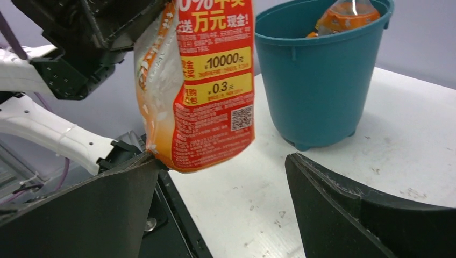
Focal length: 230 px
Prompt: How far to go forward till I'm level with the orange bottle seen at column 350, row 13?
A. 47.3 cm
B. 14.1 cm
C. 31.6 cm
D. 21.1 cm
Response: C.

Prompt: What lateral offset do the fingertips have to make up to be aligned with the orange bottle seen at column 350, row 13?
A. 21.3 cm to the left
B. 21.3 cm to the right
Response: B.

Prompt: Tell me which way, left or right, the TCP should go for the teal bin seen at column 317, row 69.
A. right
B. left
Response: A.

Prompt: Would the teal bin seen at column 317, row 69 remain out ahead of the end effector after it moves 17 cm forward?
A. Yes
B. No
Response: A.

